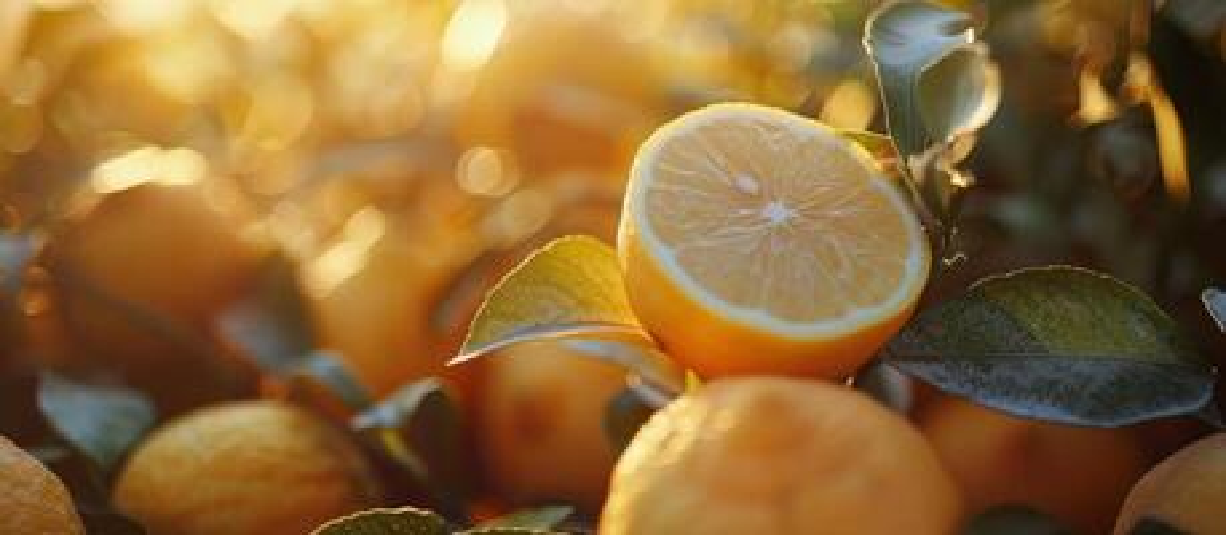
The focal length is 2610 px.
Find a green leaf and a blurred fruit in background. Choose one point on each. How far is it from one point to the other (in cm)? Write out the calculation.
Green leaf: pixel (1056, 349), depth ≈ 59.0 cm
Blurred fruit in background: pixel (151, 260), depth ≈ 76.8 cm
Offset in the image plane ≈ 23.7 cm
Depth offset = 76.8 - 59.0 = 17.8 cm
Total distance = sqrt(offset in the image plane^2 + depth offset^2) = sqrt(23.7^2 + 17.8^2) = 29.6 cm
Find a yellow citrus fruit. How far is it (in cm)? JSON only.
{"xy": [766, 244], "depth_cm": 60.3}
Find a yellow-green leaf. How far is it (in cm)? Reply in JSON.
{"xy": [555, 300], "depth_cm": 60.2}
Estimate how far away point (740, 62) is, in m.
0.92
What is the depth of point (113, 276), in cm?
76.4
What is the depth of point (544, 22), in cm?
89.2
